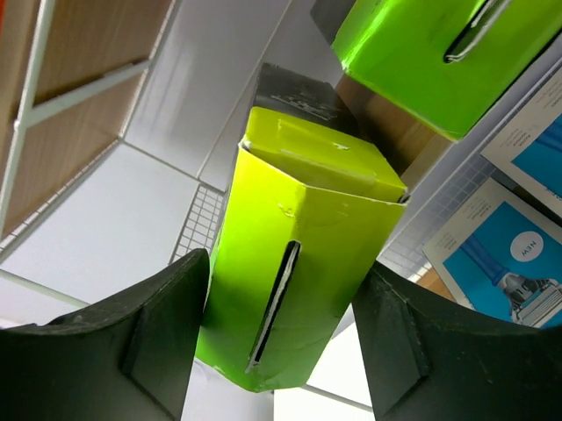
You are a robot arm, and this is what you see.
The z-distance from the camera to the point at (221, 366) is 133 mm.
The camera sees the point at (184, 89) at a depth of 337 mm.
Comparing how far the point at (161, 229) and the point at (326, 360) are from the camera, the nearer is the point at (161, 229).
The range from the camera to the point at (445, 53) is 107 mm.
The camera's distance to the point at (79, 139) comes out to 239 mm.
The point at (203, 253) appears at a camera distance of 143 mm.
